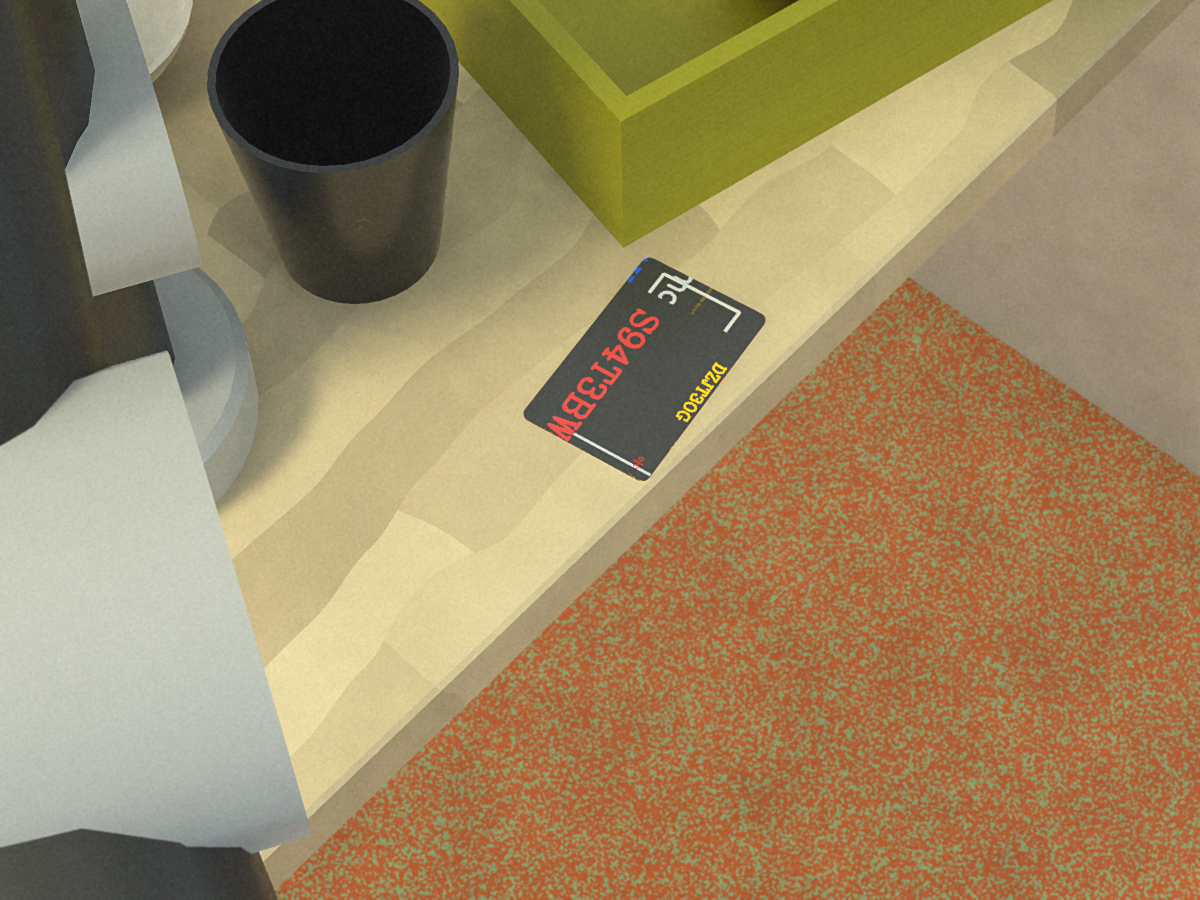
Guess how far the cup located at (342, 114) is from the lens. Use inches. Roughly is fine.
39 inches

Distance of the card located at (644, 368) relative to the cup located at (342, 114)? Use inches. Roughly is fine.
6 inches

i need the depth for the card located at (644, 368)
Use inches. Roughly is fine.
38 inches

